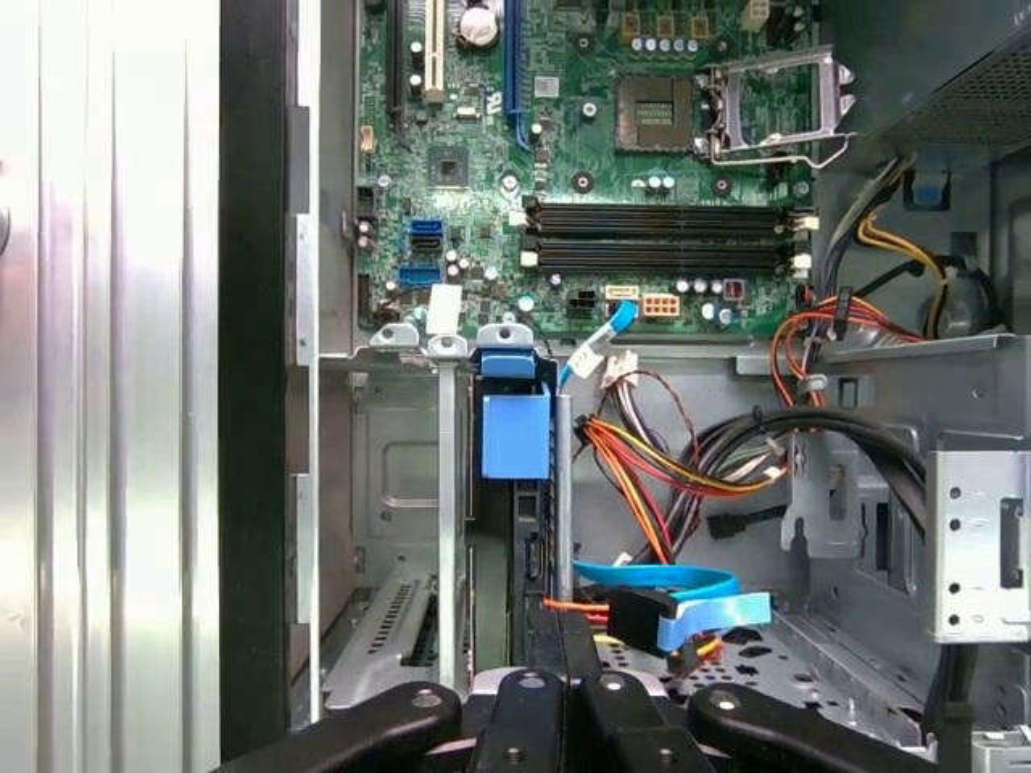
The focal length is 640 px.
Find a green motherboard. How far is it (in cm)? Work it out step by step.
Location: (535, 177)
Edges: (358, 168), (807, 168)
Size in the image = 807 - 358 = 449 px
Actual size ≈ 24.5 cm
Depth = focal length · actual size / size in the image = 640 · 24.5 / 449 = 34.9 cm
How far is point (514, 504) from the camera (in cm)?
20.7
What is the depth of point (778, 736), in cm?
9.7
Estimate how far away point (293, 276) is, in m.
0.189
